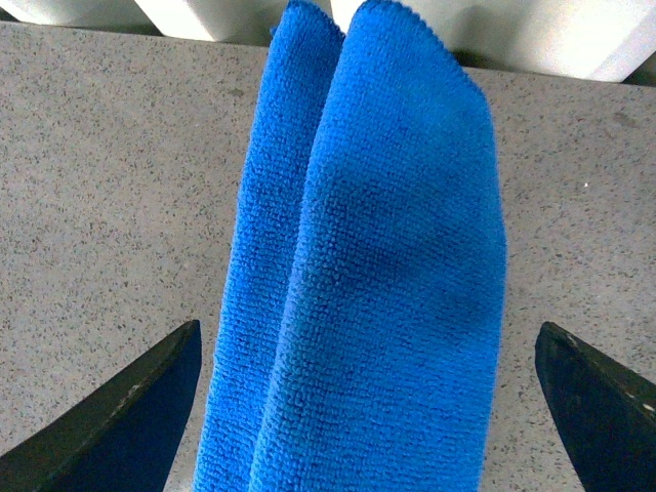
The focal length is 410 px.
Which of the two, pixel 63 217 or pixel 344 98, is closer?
pixel 344 98

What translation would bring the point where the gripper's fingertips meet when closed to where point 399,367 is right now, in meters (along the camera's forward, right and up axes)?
(0.029, 0.014, -0.016)

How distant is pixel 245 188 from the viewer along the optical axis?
0.14m

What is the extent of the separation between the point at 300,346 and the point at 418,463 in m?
0.06

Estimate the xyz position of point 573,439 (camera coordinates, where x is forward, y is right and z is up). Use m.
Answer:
(0.087, 0.053, -0.040)

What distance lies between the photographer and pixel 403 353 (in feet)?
0.43

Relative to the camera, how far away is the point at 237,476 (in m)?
0.13

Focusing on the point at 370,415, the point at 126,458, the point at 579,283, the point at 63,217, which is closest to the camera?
the point at 126,458

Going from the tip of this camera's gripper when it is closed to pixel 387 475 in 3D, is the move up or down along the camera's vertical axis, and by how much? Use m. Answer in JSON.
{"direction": "down", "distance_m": 0.048}

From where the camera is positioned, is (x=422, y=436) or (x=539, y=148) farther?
(x=539, y=148)

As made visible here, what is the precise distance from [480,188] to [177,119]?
249mm

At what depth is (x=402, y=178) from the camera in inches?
5.25

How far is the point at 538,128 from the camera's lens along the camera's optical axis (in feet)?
0.95

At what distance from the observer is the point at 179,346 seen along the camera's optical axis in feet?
0.29

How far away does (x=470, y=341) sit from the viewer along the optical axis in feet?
0.49

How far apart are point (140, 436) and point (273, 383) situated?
0.05 m

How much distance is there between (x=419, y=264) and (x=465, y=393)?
50mm

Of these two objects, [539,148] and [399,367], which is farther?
[539,148]

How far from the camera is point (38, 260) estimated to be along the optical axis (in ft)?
1.01

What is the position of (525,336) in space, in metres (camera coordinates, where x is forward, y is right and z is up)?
(0.264, 0.128, -0.055)

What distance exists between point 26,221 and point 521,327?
0.37 m

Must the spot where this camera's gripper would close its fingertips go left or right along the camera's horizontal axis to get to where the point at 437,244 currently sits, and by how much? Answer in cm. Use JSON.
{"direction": "right", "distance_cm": 2.9}

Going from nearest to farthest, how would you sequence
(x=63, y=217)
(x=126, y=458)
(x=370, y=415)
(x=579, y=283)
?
(x=126, y=458), (x=370, y=415), (x=579, y=283), (x=63, y=217)

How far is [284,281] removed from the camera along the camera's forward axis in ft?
0.45

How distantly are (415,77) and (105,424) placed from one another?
0.437 feet

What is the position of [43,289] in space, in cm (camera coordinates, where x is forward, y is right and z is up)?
(30.4, -21.3, -2.8)

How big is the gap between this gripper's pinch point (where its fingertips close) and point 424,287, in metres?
0.04
